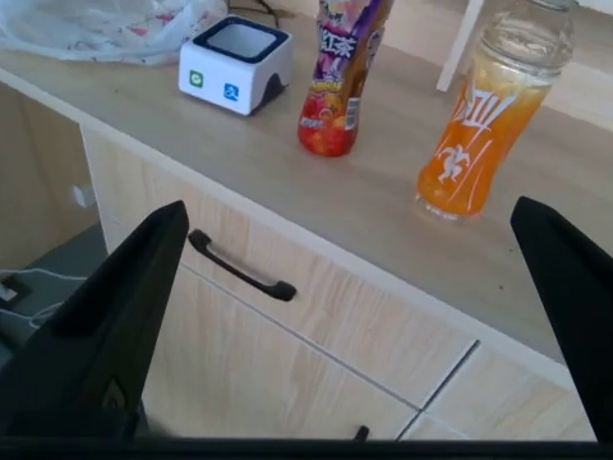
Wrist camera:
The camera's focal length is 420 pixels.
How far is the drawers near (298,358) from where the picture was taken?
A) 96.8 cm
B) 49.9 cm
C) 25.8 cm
B

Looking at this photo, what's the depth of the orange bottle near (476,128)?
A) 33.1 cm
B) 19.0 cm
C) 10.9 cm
A

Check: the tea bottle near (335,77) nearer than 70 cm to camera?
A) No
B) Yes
B

